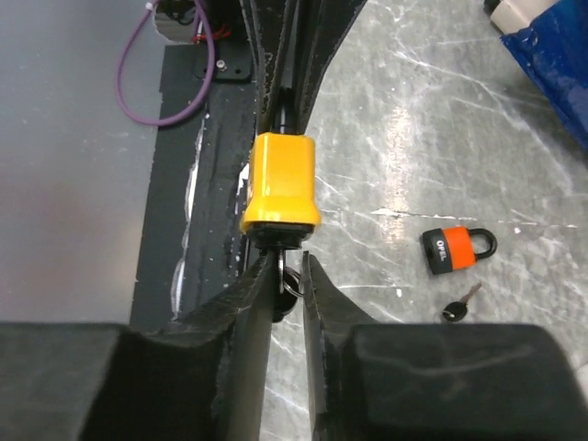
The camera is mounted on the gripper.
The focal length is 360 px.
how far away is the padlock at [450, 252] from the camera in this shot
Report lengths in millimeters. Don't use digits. three hundred sixty millimetres
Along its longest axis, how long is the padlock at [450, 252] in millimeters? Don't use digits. seventy-six millimetres
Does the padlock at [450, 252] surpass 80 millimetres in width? no
